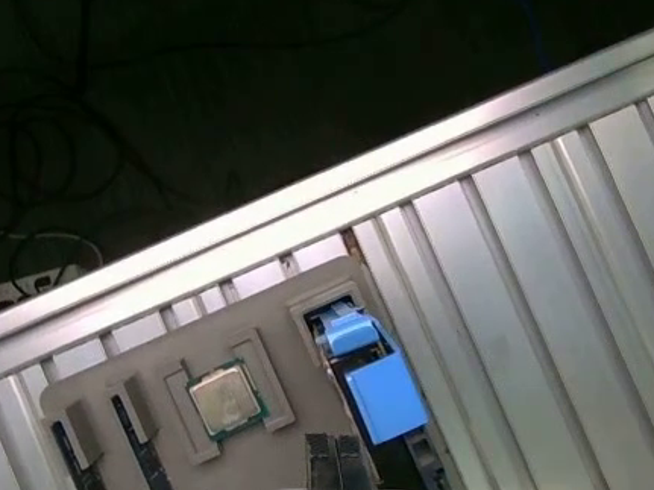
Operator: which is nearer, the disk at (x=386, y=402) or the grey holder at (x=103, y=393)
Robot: The disk
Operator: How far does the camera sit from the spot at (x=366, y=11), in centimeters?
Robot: Approximately 120.2 centimeters
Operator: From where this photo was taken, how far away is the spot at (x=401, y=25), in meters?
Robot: Approximately 1.206 meters
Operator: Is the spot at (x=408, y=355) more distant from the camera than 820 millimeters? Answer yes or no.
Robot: No
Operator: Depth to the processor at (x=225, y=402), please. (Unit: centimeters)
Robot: Approximately 34.1 centimeters
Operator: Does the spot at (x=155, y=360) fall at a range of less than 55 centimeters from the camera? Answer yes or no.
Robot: Yes
